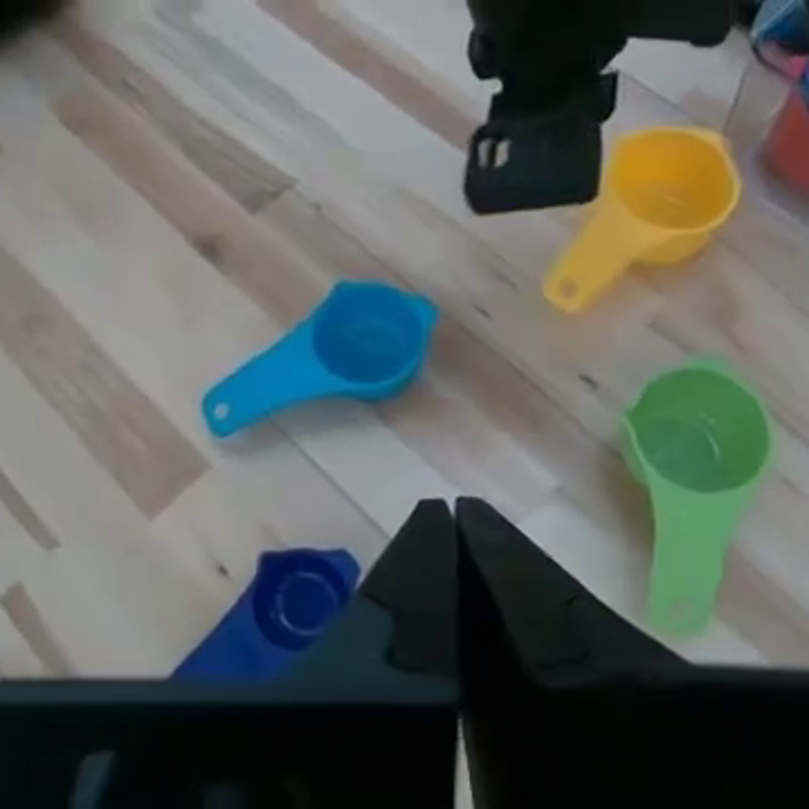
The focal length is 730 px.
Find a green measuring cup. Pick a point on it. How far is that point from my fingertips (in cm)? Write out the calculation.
Where the fingertips would meet: pixel (442, 528), depth ~ 10.9 cm
Green measuring cup: pixel (695, 419), depth ~ 39.4 cm
Forward = object depth - fingertip depth = 39.4 - 10.9 = 28.5 cm
Right of the fingertips ~ 16.4 cm
Down from the fingertips ~ -1.0 cm
Straight-line distance = sqrt(forward**2 + right**2 + down**2) = sqrt(28.5**2 + 16.4**2 + (-1.0)**2) = 32.9 cm
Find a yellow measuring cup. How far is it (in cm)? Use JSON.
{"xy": [666, 203], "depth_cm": 44.8}
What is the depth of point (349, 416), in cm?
42.7
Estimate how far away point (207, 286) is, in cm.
46.9
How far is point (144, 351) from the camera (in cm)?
45.3
